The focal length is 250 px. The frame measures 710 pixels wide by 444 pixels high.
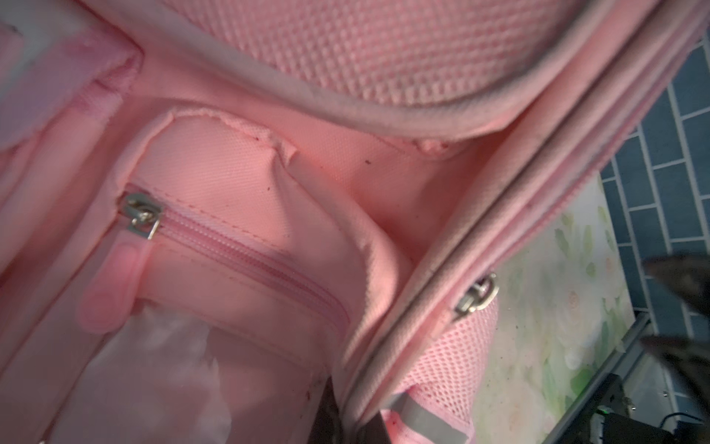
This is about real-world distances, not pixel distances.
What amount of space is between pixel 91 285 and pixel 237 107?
0.240ft

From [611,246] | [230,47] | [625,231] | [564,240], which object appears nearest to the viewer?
[230,47]

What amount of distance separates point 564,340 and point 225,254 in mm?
441

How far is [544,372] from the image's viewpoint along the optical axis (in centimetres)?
30.6

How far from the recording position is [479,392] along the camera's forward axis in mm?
249

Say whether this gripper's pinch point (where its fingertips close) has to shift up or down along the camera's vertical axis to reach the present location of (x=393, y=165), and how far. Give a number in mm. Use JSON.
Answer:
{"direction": "up", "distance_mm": 71}

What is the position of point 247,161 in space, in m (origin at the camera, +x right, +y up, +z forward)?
(-0.034, 0.026, 0.085)

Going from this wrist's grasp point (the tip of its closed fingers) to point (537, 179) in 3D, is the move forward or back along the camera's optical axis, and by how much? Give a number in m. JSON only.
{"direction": "back", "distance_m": 0.042}

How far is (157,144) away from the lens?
0.09 meters

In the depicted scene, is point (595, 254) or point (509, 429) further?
point (595, 254)

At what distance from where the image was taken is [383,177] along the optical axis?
0.249 ft

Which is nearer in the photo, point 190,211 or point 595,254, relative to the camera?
point 190,211

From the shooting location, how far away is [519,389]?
28.0 cm

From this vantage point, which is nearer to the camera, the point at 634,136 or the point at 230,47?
the point at 230,47

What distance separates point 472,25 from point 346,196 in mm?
48

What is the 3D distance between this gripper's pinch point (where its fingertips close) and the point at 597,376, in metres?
0.49

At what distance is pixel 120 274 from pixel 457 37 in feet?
0.39

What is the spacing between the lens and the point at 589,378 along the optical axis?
361 millimetres

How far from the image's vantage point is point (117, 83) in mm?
89

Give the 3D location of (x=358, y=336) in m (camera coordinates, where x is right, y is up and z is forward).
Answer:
(0.004, -0.025, 0.070)

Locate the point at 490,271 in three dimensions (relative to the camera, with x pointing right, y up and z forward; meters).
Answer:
(0.038, -0.007, 0.065)

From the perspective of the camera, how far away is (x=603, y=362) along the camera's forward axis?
1.265 feet

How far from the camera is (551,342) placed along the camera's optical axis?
0.32 metres

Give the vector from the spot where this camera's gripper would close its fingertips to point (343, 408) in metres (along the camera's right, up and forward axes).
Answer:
(0.000, 0.008, -0.025)

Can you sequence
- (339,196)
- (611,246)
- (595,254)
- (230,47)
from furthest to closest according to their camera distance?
(611,246) > (595,254) > (339,196) > (230,47)

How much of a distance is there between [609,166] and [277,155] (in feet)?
2.30

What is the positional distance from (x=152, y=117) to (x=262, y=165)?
0.04 m
